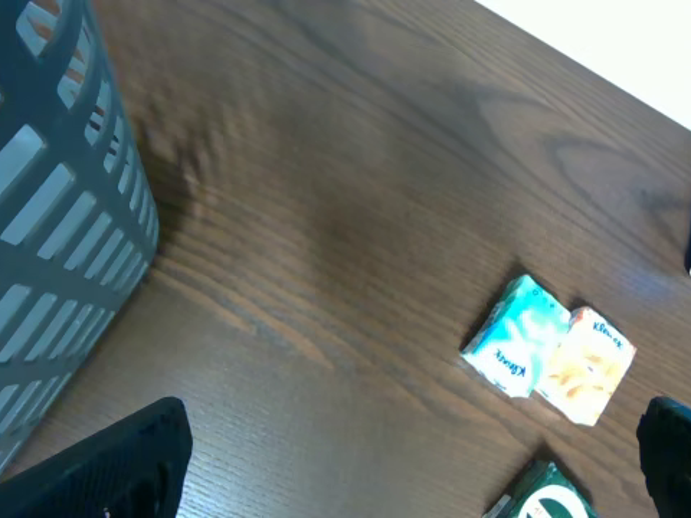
Whether the grey slatted basket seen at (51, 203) is to the gripper's right. no
Teleop check: in the wrist view, should I jog up or down to line up with the grey slatted basket, and how far? 1.2 cm up
What distance along the pointing axis separates the jaws from the packet seen at (517, 338)? about 20.2 cm
Looking at the image, how far left or right of the fingertips is the packet seen at (517, 338)? 7.6 cm to the right
What is the distance between the camera and the grey slatted basket? about 18.4 cm
